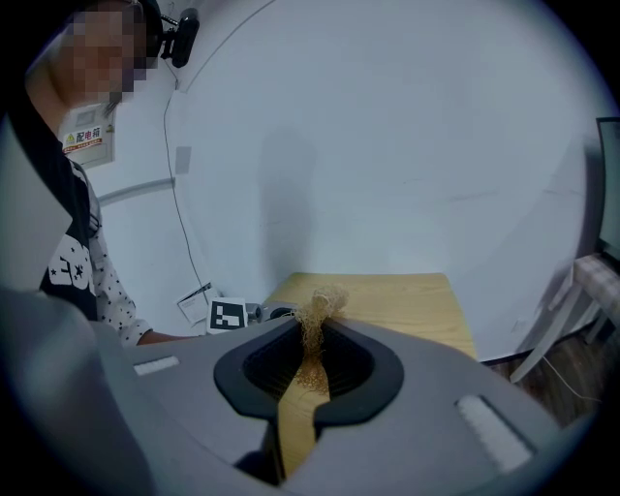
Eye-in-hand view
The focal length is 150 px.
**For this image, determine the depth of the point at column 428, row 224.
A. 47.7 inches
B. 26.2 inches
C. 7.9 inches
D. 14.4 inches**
D.

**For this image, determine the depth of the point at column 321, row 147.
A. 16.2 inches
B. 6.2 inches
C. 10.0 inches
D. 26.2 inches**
A.

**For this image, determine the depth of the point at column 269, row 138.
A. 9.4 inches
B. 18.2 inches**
B.

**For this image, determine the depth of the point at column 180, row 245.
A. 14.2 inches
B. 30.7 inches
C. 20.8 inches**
B.

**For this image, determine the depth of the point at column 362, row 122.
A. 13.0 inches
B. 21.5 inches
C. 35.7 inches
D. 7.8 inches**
A.

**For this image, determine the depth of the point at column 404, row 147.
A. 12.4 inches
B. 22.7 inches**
A.

